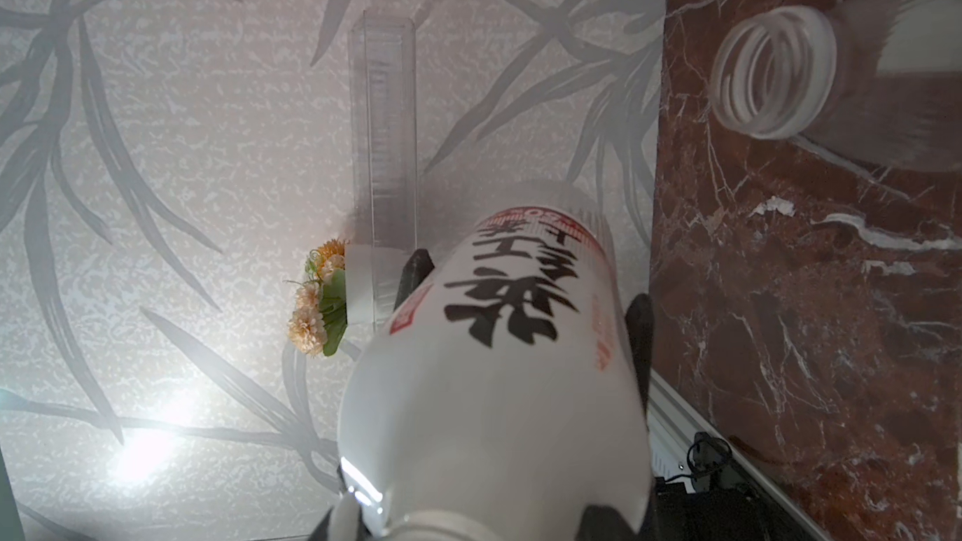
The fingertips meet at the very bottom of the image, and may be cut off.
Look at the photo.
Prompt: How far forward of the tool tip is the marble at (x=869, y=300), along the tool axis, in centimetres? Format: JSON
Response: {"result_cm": 22.5}

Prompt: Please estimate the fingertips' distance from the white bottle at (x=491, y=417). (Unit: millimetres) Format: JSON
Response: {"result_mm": 24}

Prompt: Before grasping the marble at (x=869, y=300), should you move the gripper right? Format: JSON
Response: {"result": true}

